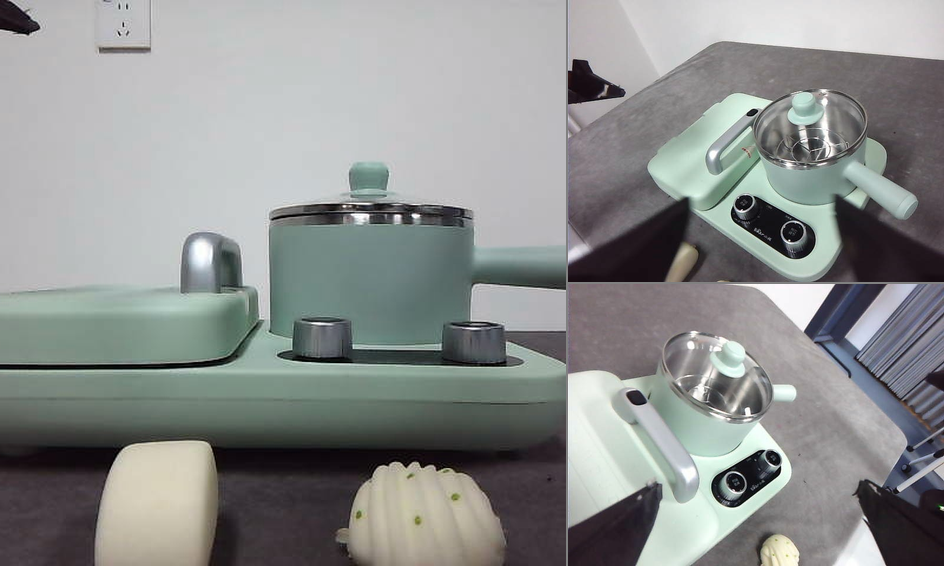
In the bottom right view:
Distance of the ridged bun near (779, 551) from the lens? 37.0 cm
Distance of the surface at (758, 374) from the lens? 40.2 cm
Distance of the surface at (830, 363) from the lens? 93.9 cm
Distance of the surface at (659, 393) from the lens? 33.1 cm
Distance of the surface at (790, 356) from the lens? 82.1 cm
